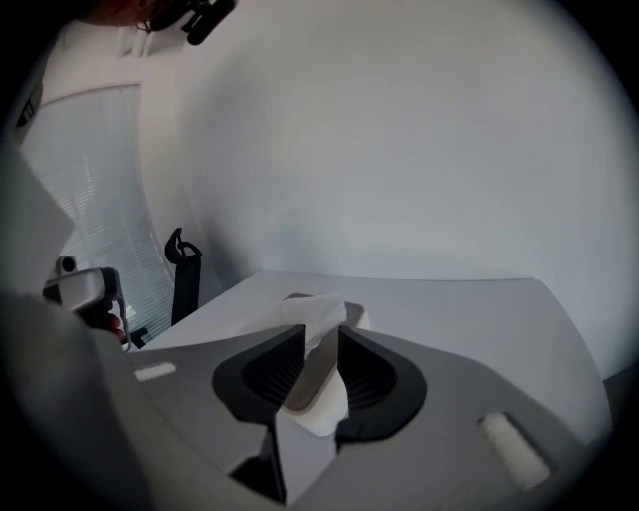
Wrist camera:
* **the spot at pixel x=386, y=158 camera range (cm):** 30
* **camera-to-spot at pixel x=392, y=149 distance (cm):** 29
* **the spot at pixel x=440, y=283 depth (cm):** 37
* **the spot at pixel x=352, y=176 depth (from camera) (cm):** 36
* **depth of the spot at pixel x=302, y=239 (cm):** 52
